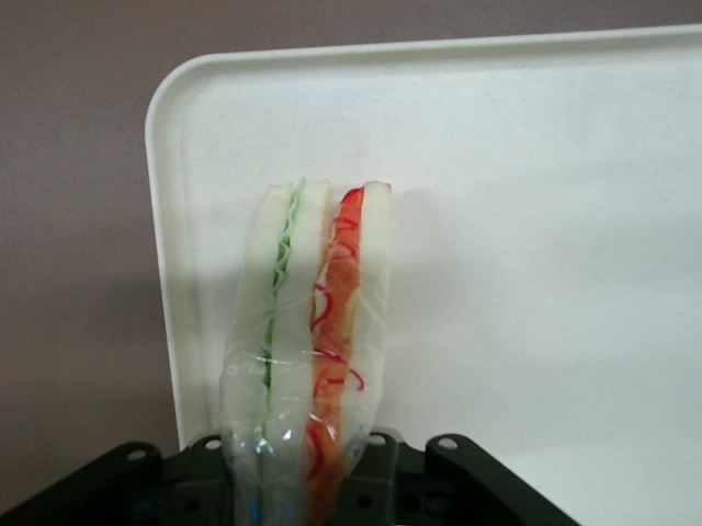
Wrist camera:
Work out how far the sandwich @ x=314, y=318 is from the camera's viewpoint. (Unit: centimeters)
The camera is 14.5 centimeters from the sandwich @ x=314, y=318.

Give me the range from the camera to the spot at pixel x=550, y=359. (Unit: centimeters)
The spot at pixel x=550, y=359 sits about 20.3 centimeters away.

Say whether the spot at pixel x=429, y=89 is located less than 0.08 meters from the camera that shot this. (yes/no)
No.

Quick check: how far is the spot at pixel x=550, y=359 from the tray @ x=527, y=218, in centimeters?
~6.9 centimeters

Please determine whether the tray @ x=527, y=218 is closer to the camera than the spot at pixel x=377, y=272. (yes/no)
No.

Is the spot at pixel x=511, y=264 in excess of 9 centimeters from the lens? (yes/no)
Yes.

